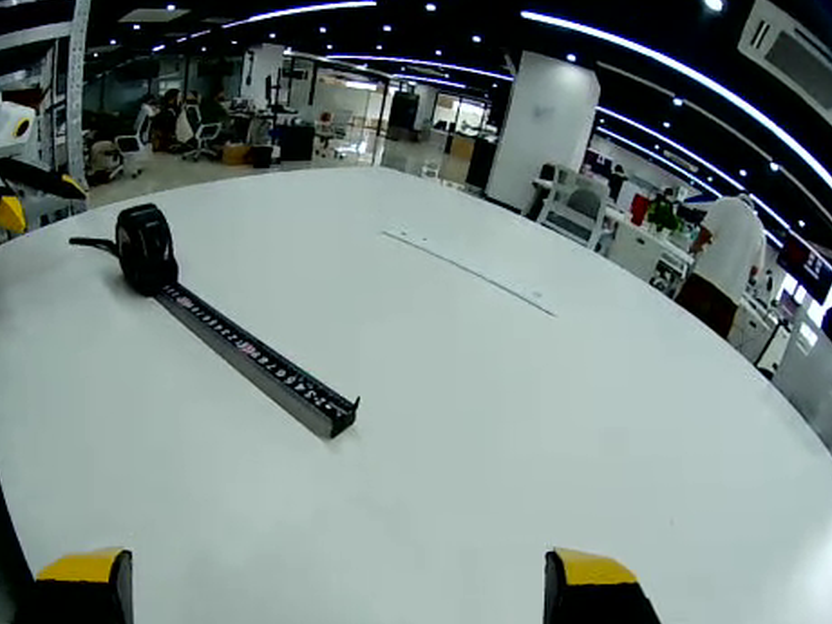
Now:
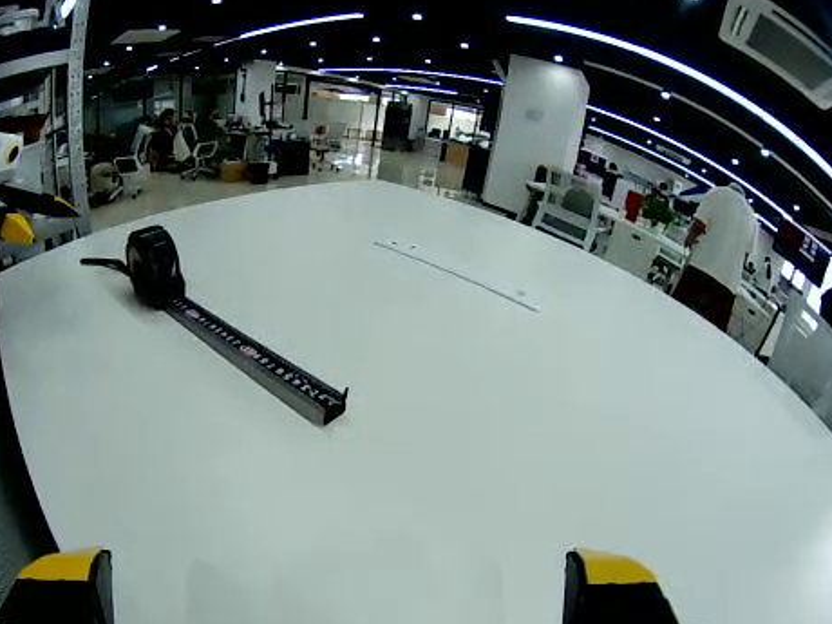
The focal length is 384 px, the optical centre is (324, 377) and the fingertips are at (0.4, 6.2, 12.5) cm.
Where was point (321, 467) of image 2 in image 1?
[323, 484]
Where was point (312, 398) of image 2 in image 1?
[317, 407]
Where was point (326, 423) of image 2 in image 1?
[333, 436]
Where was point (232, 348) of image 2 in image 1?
[228, 343]
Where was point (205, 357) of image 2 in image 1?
[198, 352]
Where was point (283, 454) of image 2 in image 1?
[281, 468]
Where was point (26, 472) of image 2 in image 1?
out of view
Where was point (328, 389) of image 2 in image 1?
[336, 398]
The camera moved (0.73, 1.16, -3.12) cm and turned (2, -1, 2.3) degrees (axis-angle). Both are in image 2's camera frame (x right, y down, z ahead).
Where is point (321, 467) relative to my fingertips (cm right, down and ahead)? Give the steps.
In image 1: (323, 484)
Lens distortion: small
With the camera's turn undone = (323, 484) rotated by (-2, 1, -2.3) degrees = (334, 498)
Shift in y = 498 - 467 = 31 px
Pixels from centre = 498 - 377 = 121 px
Depth = (focal length * move down - pixels from centre * move ahead) / shift = (384 * 1.16 - 121 * (-3.12)) / 31 = (445.44 - (-377.52)) / 31 = 822.96 / 31 = 26.5 cm
Right of the camera = (x - centre x) * depth / focal length = (321 - 324) * 26.5 / 384 = -0.2 cm
Down from the camera = (y - centre y) * depth / focal length = (467 - 377) * 26.5 / 384 = 6.2 cm
Offset = (right, down, depth) - fingertips = (-0.2, 6.2, 26.5) - (0.4, 6.2, 12.5) = (-0.6, 0.0, 14.0) cm
Between the fingers? no
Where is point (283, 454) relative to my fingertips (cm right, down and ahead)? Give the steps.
In image 1: (281, 468)
Lens distortion: small
With the camera's turn undone = (281, 468) rotated by (-2, 1, -2.3) degrees = (291, 484)
Shift in y = 484 - 454 = 30 px
Pixels from centre = 484 - 377 = 107 px
Depth = (focal length * move down - pixels from centre * move ahead) / shift = (384 * 1.16 - 107 * (-3.12)) / 30 = (445.44 - (-333.84)) / 30 = 779.28 / 30 = 26.0 cm
Right of the camera: about -2.9 cm
Down from the camera: about 5.3 cm
Offset = (right, down, depth) - fingertips = (-2.9, 5.3, 26.0) - (0.4, 6.2, 12.5) = (-3.3, -0.9, 13.5) cm
Between the fingers? no
